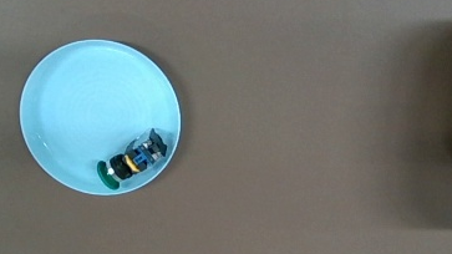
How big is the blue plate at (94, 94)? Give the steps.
Physical size ≈ 18.5 cm
Edges: (20, 117), (179, 117)
Apparent size = 179 − 20 = 159 px
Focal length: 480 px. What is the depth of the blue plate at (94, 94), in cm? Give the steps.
Distance = focal length × physical size / apparent size = 480 × 18.5 / 159 = 55.8 cm
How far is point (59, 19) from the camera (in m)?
0.544
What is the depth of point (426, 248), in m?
0.599
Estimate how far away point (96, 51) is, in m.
0.548
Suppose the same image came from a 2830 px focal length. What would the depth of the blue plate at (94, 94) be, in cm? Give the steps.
Distance = focal length × physical size / apparent size = 2830 × 18.5 / 159 = 329.3 cm
